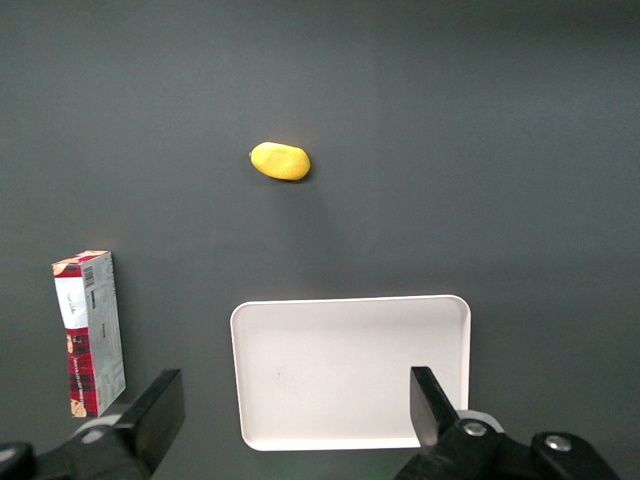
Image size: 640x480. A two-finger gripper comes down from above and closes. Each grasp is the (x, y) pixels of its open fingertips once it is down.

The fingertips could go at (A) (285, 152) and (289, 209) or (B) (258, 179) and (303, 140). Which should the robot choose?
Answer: B

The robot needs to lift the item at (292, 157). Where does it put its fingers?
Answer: [[276, 184], [285, 138]]

